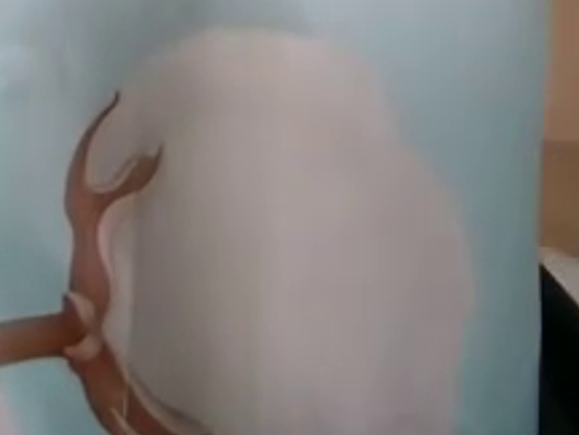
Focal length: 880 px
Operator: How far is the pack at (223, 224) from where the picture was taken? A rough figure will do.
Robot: 8 centimeters
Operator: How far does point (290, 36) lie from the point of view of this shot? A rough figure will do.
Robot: 8 centimeters
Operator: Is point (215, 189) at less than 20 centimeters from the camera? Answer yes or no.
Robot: yes
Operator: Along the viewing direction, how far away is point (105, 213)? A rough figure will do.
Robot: 8 centimeters
